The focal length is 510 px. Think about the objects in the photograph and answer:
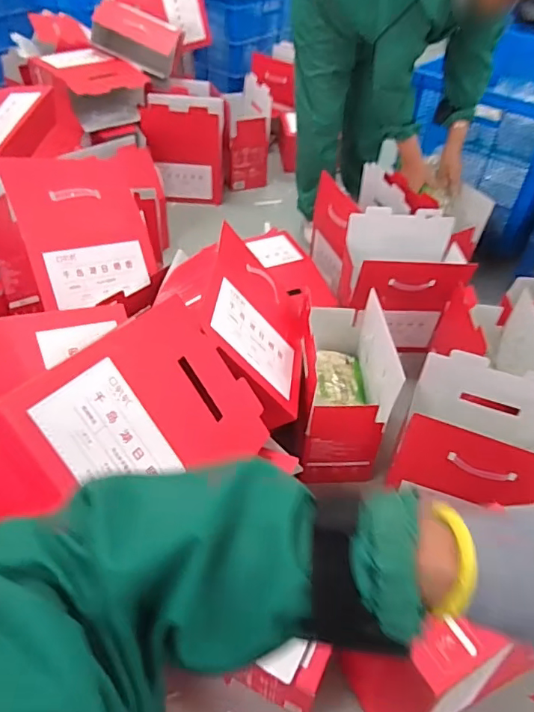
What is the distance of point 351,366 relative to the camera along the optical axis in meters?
1.313

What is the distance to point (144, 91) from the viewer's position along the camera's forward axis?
2039mm

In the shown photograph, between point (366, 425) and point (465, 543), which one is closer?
point (465, 543)

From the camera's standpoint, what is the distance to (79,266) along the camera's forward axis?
111.2 cm

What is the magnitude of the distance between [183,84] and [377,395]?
5.870ft

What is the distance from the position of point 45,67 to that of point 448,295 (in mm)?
1710

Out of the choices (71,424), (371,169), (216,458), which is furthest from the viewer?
(371,169)

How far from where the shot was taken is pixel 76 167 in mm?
1185

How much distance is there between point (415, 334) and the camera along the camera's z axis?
1.567 metres

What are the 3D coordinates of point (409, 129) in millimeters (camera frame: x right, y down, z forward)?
(423, -675, 1525)

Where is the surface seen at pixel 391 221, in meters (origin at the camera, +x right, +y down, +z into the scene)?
(0.368, -0.396, 1.515)

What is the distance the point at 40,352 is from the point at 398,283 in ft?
3.137

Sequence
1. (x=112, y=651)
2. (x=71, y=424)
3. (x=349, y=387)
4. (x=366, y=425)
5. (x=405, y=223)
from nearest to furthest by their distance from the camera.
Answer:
(x=112, y=651) < (x=71, y=424) < (x=366, y=425) < (x=349, y=387) < (x=405, y=223)

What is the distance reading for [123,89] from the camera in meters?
2.002

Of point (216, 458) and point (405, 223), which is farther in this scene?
point (405, 223)

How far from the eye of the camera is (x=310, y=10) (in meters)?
1.593

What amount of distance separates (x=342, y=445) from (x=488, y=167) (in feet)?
4.570

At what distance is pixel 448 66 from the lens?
1571 mm

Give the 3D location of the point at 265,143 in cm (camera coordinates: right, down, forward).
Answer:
(-0.8, -96.0, 231.5)

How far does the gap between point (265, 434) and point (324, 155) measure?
128.6 cm

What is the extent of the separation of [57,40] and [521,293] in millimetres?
2203

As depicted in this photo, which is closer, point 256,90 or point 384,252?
point 384,252

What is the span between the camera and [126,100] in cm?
203.5
